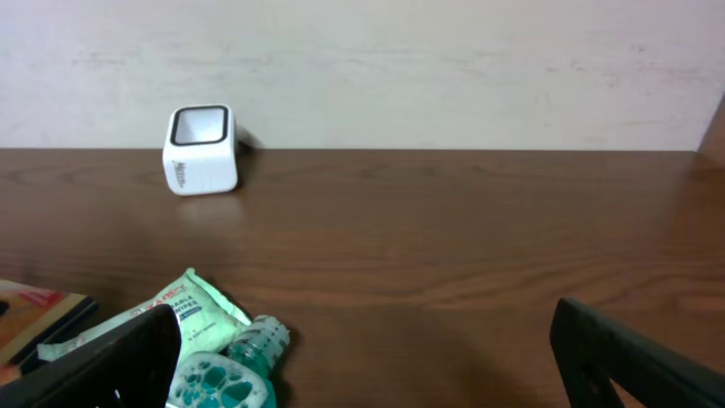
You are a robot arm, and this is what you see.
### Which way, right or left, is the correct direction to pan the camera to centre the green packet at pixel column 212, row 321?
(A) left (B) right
(A)

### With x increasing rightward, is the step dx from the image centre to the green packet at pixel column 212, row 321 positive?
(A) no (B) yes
(A)

